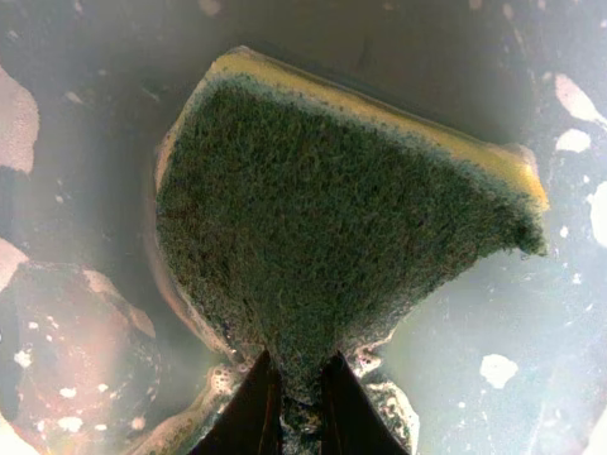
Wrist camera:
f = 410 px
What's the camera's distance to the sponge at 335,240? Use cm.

8.5

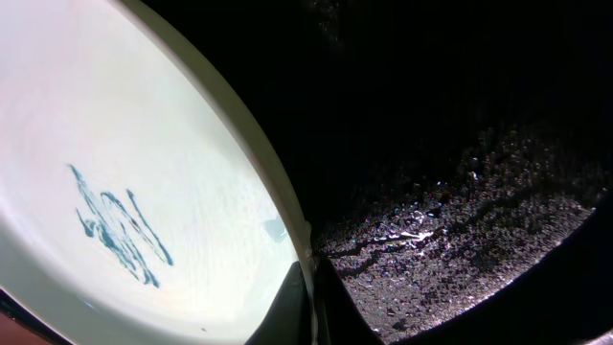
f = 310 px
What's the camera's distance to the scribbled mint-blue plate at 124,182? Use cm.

11.0

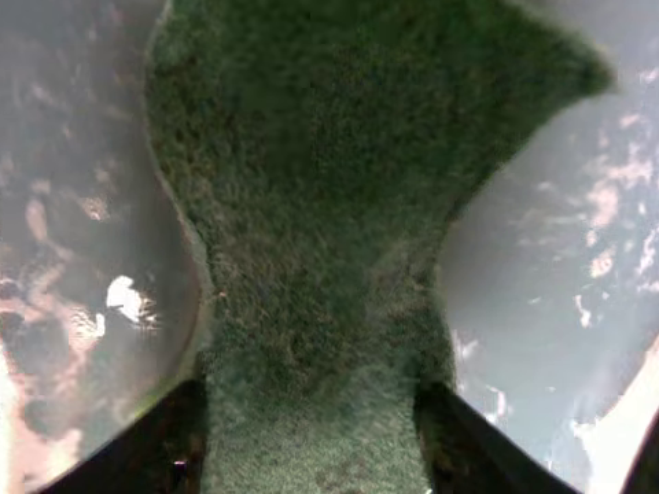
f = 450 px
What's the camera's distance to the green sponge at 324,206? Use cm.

8.8

